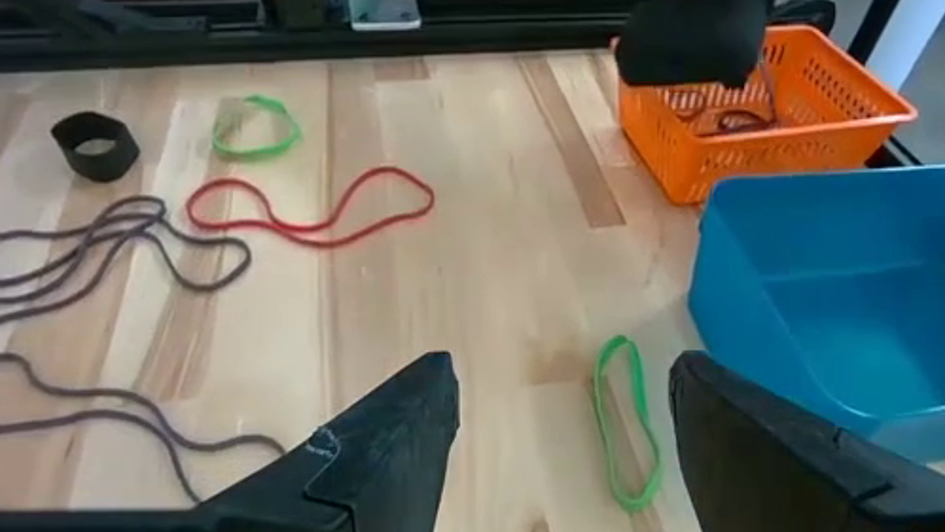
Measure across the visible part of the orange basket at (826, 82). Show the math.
Real size ≈ 15.4 cm
Edges: (629, 138), (879, 82)
Size in the image = √((879 - 629)² + (138 - 82)²) = 256 px
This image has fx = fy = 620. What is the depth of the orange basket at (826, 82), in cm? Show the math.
Depth = focal length · real size / size in the image = 620 · 15.4 / 256 = 37.3 cm
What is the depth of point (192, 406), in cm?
25.7
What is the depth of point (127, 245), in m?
0.315
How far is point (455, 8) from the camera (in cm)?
48.4
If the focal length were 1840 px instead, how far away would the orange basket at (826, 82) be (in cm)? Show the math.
Depth = focal length · real size / size in the image = 1840 · 15.4 / 256 = 110.7 cm
